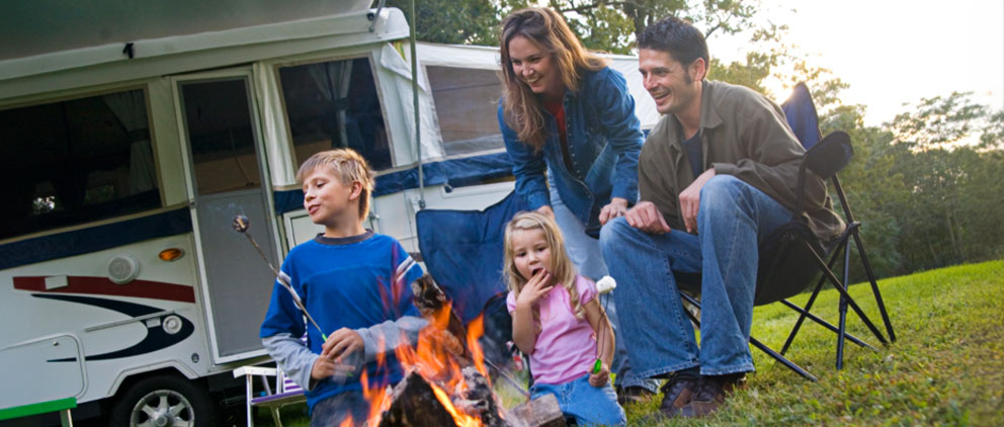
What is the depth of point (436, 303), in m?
3.01
